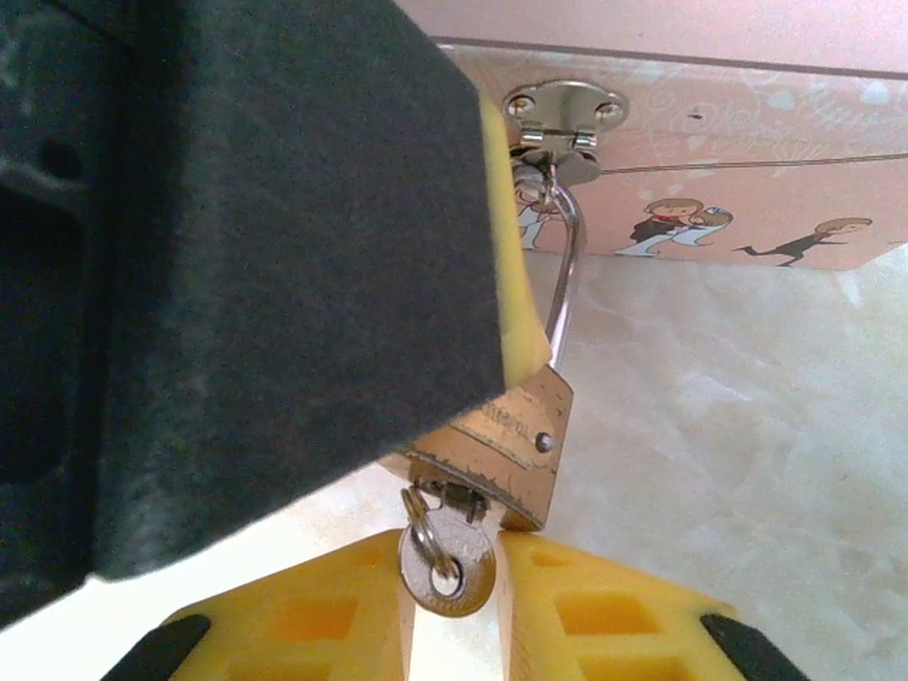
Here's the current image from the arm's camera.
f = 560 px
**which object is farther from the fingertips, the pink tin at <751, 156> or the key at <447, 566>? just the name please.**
the pink tin

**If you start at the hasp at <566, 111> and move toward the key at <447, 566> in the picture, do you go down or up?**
down

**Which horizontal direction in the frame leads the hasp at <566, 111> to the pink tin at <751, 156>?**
right

